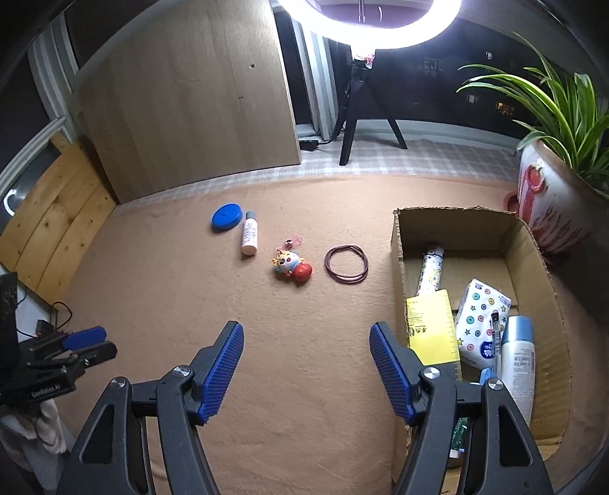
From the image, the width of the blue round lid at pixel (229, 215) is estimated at 2 inches.
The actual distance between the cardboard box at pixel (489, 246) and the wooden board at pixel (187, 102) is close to 22 inches.
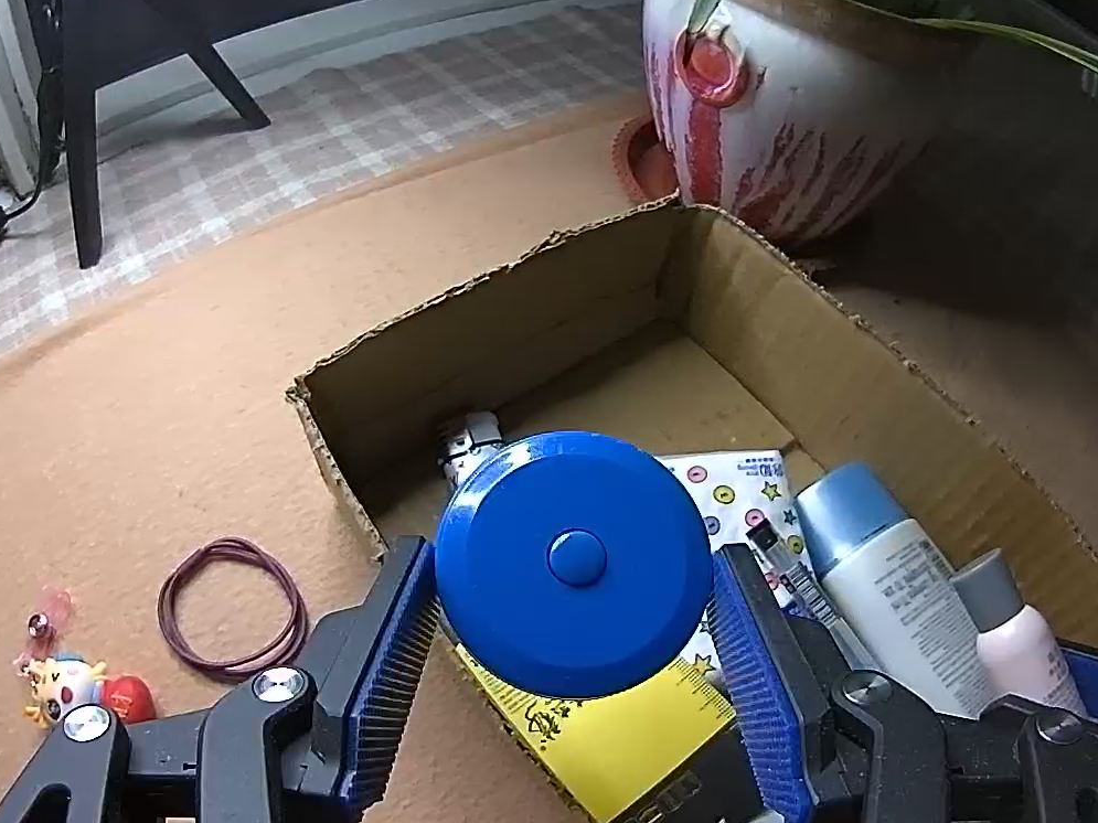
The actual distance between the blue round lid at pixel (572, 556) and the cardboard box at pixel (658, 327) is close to 7 inches.
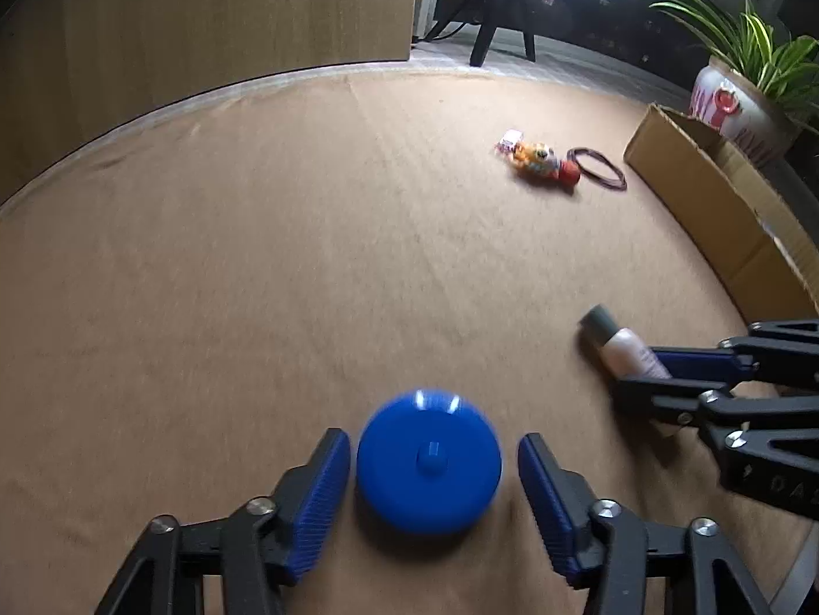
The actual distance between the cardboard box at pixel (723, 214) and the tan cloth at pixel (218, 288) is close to 13 inches.
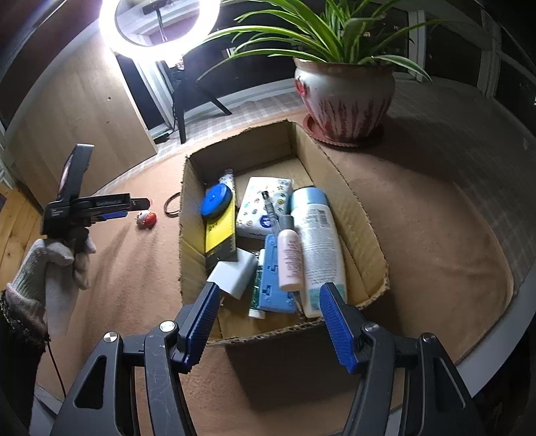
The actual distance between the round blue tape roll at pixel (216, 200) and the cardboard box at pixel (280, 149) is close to 5 inches.
